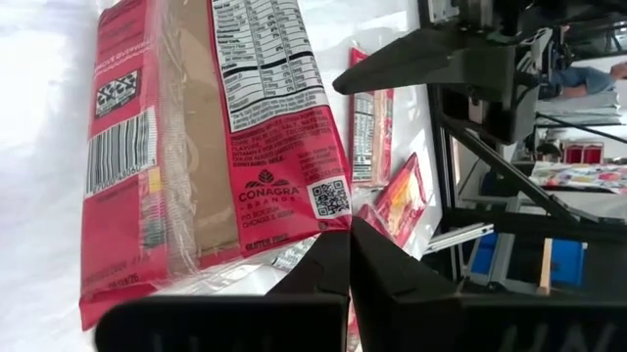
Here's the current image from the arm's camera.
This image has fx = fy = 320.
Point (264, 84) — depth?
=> It's 5 inches away.
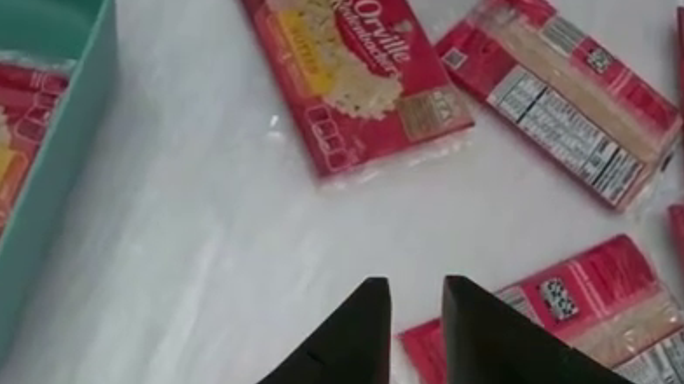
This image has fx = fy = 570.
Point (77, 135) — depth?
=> It's 11 inches away.
